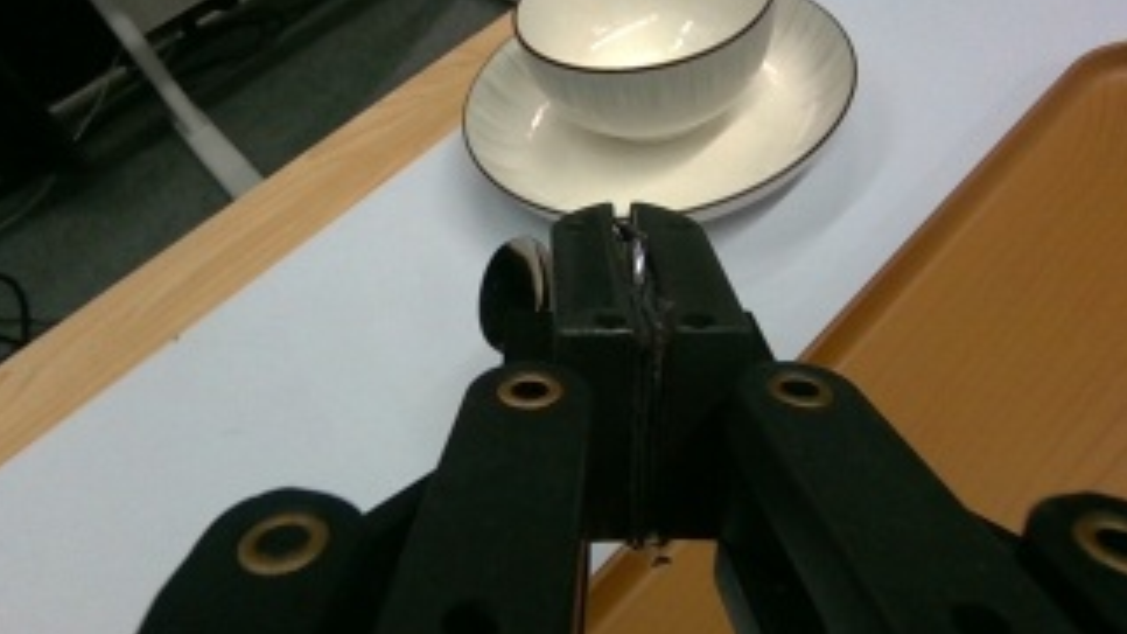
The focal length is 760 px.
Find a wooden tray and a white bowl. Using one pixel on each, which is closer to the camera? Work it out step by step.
Wooden tray: pixel (1062, 341), depth ~ 25.2 cm
White bowl: pixel (645, 15), depth ~ 37.3 cm
Compare the depths: 25.2 < 37.3
Closer to the camera: wooden tray
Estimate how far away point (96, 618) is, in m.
0.273
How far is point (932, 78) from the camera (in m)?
0.355
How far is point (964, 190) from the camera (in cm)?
29.2
